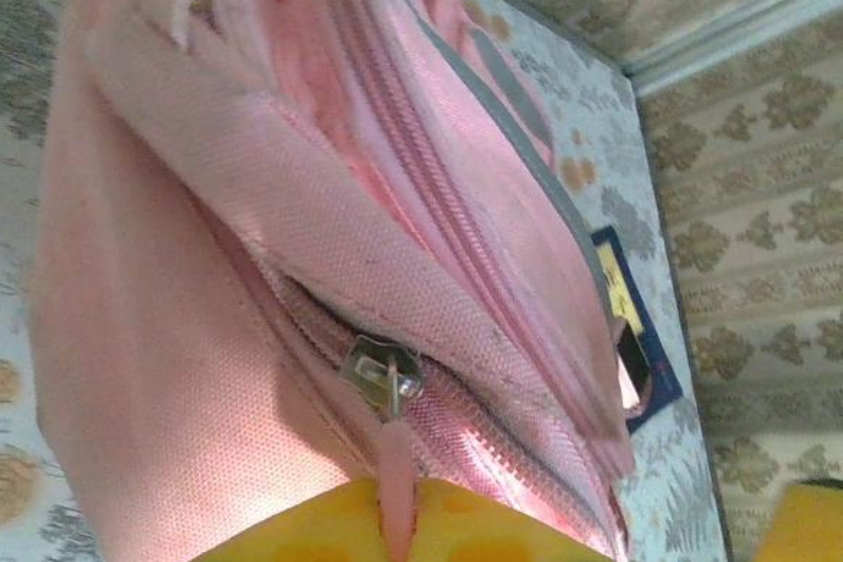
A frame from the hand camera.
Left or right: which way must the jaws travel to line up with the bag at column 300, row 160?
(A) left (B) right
(A) left
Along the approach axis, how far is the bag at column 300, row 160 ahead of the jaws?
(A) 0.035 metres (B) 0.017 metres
(A) 0.035 metres
